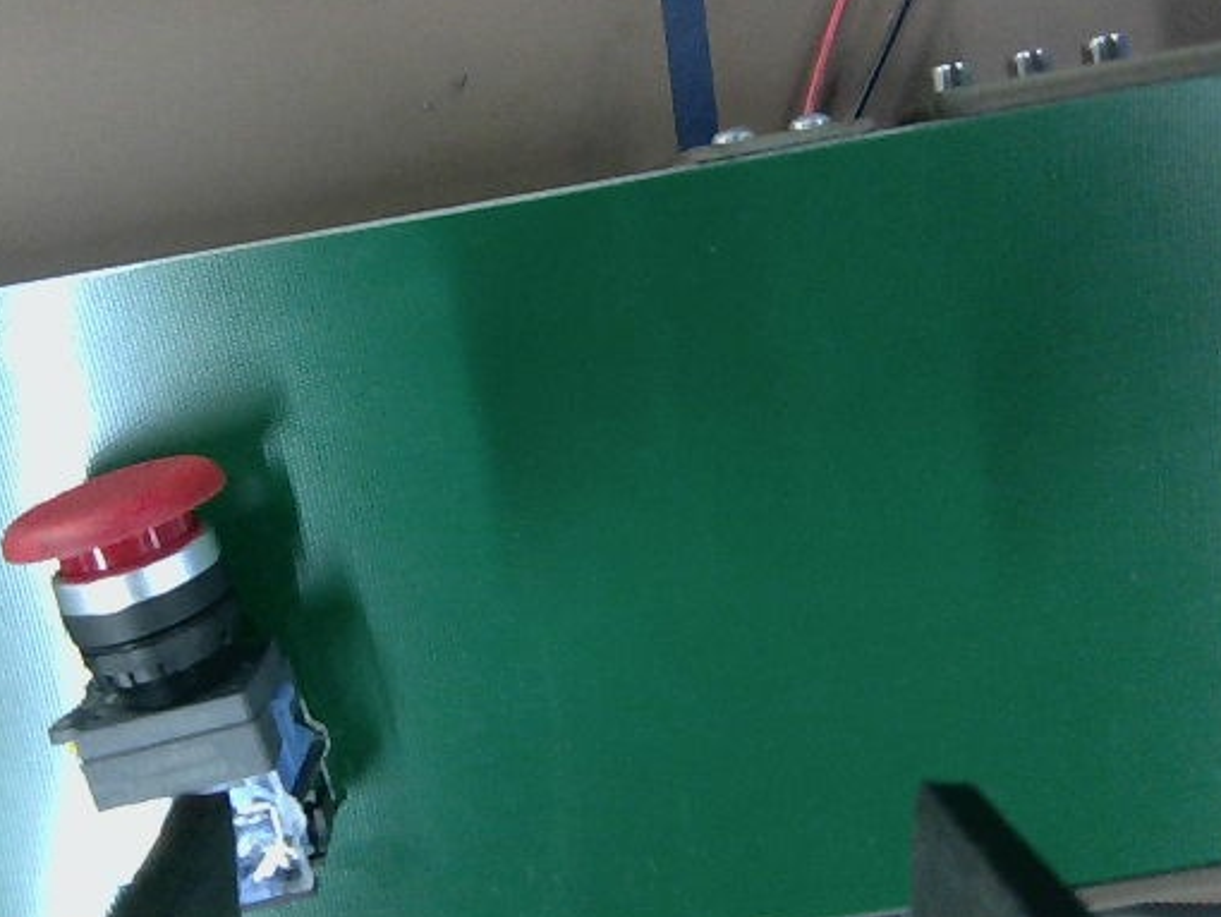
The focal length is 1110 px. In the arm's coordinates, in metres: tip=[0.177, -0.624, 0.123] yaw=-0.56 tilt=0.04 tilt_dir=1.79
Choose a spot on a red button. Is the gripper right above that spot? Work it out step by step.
Red button: at (128, 518)
Spot straight below the gripper: (555, 681)
Gap right in the picture ≈ -0.072 m
Gap up in the picture ≈ 0.039 m
Picture right, in the arm's axes = (cos(yaw), sin(yaw)) = (cos(-0.56), sin(-0.56)) = (0.847, -0.531)
Picture up, in the arm's axes = (-sin(yaw), cos(yaw)) = (0.531, 0.847)
Move = gap right × picture right + gap up × picture up = -0.072 × (0.847, -0.531) + 0.039 × (0.531, 0.847) = (-0.040, 0.071) m
Target = tip + move = (0.177, -0.624) + (-0.040, 0.071) = (0.137, -0.553) m
Distance to move = √((-0.040)² + 0.071²) = 0.081 m
Lined up (within 0.02 m)? 0.081 ≥ 0.02, so no
